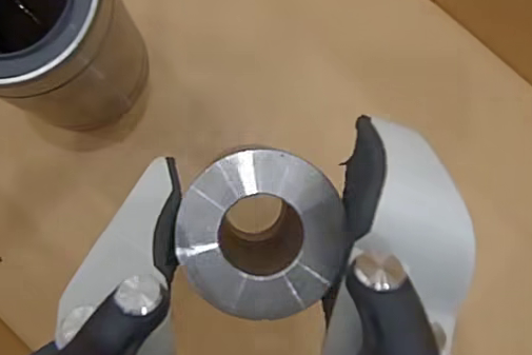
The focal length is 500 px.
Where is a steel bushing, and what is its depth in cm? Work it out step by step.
Pixel: (308, 256)
Edge pixels: (261, 149), (261, 319)
Span in the image = 319 - 149 = 170 px
Real span ~ 3.7 cm
Distance from the camera = focal length * real span / span in the image = 500 * 3.7 / 170 = 10.9 cm
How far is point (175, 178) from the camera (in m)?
0.12
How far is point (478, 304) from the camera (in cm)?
17.9
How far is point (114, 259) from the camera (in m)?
0.10
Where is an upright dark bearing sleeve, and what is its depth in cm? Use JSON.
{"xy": [84, 83], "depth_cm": 14.4}
